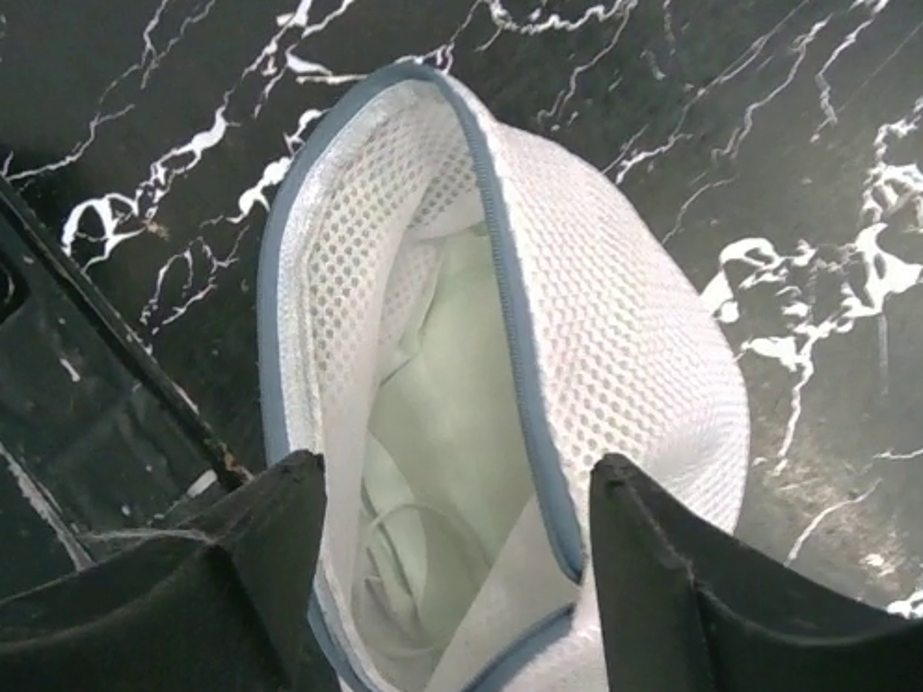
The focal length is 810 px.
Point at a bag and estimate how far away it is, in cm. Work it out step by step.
Position in the image: (529, 292)
Opposite edges: (504, 127), (504, 681)
Apparent size = 681 - 127 = 554 px
Physical size ~ 13.5 cm
Distance from the camera = focal length * physical size / apparent size = 810 * 13.5 / 554 = 19.7 cm
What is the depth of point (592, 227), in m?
0.219
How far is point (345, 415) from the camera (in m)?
0.222
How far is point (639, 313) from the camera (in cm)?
21.7
